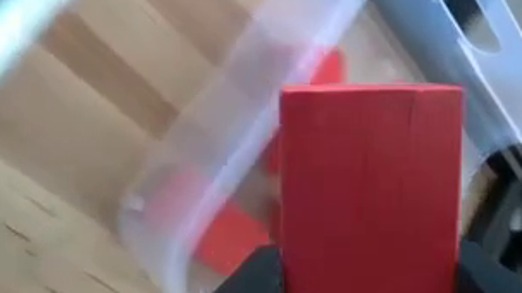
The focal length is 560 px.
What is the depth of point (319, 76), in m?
0.26
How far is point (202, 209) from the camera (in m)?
0.18
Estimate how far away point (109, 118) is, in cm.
24.1
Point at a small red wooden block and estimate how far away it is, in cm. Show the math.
Position in the image: (371, 137)
Endpoints: (283, 252), (455, 252)
Size in the image = 455 - 283 = 172 px
Actual size ~ 2.9 cm
Distance from the camera = focal length * actual size / size in the image = 560 * 2.9 / 172 = 9.4 cm
